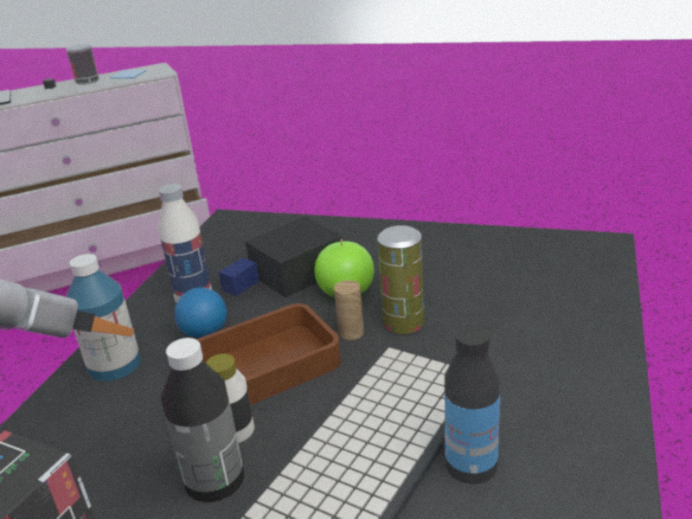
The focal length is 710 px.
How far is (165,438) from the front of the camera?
781 millimetres

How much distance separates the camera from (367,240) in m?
1.142

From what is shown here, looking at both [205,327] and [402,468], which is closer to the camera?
[402,468]

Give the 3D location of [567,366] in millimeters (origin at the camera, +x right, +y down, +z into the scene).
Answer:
(257, 124, 832)

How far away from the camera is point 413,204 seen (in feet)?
8.948

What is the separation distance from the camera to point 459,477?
0.692 metres

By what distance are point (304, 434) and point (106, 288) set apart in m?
0.291

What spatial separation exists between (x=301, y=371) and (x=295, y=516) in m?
0.211

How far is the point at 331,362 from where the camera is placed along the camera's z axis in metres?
0.854

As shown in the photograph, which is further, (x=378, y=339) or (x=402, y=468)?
(x=378, y=339)

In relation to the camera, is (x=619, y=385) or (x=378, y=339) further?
(x=378, y=339)

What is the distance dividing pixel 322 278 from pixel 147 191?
4.940ft

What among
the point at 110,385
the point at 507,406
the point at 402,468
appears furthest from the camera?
the point at 110,385

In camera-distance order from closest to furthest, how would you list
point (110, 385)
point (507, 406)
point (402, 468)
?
point (402, 468) < point (507, 406) < point (110, 385)

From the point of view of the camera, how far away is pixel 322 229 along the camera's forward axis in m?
1.060

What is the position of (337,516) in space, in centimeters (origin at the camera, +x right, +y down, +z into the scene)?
(-0.7, 23.4, 64.9)

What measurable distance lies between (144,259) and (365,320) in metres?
1.678

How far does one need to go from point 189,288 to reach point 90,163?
1420mm

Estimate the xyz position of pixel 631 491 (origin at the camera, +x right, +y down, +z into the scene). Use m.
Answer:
(0.267, 0.217, 0.667)

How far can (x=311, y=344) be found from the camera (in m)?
0.905

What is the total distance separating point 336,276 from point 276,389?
0.192 meters

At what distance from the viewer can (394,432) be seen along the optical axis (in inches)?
29.07

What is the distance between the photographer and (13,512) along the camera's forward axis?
48.1cm
